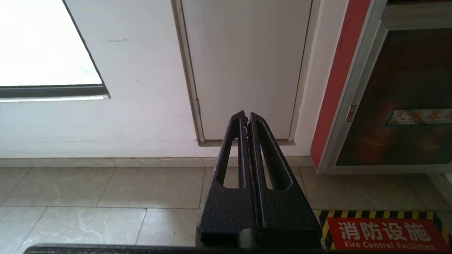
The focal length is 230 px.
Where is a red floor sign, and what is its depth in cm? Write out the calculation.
Position in the image: (385, 234)
Edge pixels: (329, 233), (441, 234)
Size in pixels = √((441 − 329)² + (234 − 233)²) = 112 px
Physical size ≈ 52.0 cm
Distance from the camera = focal length × physical size / size in pixels = 230 × 52.0 / 112 = 106.8 cm
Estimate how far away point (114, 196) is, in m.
1.375
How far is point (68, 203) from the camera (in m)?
1.367
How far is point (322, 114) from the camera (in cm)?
112.5
